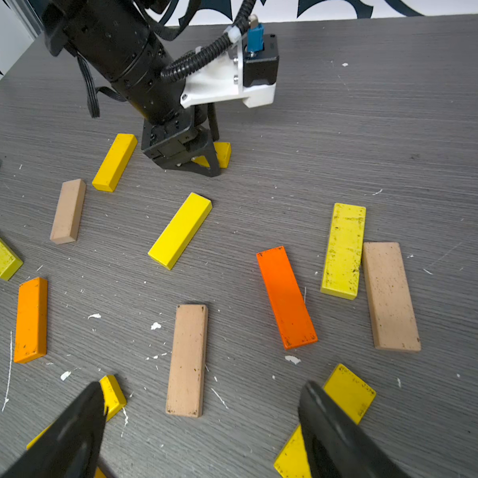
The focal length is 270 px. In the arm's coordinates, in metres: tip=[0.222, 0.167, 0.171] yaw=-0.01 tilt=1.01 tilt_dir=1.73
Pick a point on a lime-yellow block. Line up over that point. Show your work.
Lime-yellow block: pixel (174, 239)
Where the gripper would land: (257, 401)
Error right in the picture ≈ -0.078 m
Error up in the picture ≈ 0.148 m
Picture right, in the arm's axes = (cos(yaw), sin(yaw)) = (cos(-0.01), sin(-0.01)) = (1.000, -0.010)
Picture up, in the arm's axes = (-sin(yaw), cos(yaw)) = (0.010, 1.000)
Move = error right · picture right + error up · picture up = -0.078 · (1.000, -0.010) + 0.148 · (0.010, 1.000) = (-0.077, 0.149) m
New position = tip + move = (0.222, 0.167) + (-0.077, 0.149) = (0.145, 0.316) m
Length of the move = √((-0.077)² + 0.149²) = 0.168 m
Lined up before moving (within 0.02 m)? 0.168 ≥ 0.02, so no
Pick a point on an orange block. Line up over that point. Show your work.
Orange block: pixel (293, 319)
Where the gripper would land: (257, 401)
Error right in the picture ≈ 0.038 m
Error up in the picture ≈ 0.058 m
Picture right, in the arm's axes = (cos(yaw), sin(yaw)) = (cos(-0.01), sin(-0.01)) = (1.000, -0.010)
Picture up, in the arm's axes = (-sin(yaw), cos(yaw)) = (0.010, 1.000)
Move = error right · picture right + error up · picture up = 0.038 · (1.000, -0.010) + 0.058 · (0.010, 1.000) = (0.039, 0.058) m
New position = tip + move = (0.222, 0.167) + (0.039, 0.058) = (0.261, 0.225) m
Length of the move = √(0.039² + 0.058²) = 0.070 m
Lined up before moving (within 0.02 m)? 0.070 ≥ 0.02, so no
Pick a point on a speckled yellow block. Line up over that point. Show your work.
Speckled yellow block: pixel (346, 230)
Where the gripper would land: (257, 401)
Error right in the picture ≈ 0.100 m
Error up in the picture ≈ 0.136 m
Picture right, in the arm's axes = (cos(yaw), sin(yaw)) = (cos(-0.01), sin(-0.01)) = (1.000, -0.010)
Picture up, in the arm's axes = (-sin(yaw), cos(yaw)) = (0.010, 1.000)
Move = error right · picture right + error up · picture up = 0.100 · (1.000, -0.010) + 0.136 · (0.010, 1.000) = (0.101, 0.135) m
New position = tip + move = (0.222, 0.167) + (0.101, 0.135) = (0.323, 0.302) m
Length of the move = √(0.101² + 0.135²) = 0.169 m
Lined up before moving (within 0.02 m)? 0.169 ≥ 0.02, so no
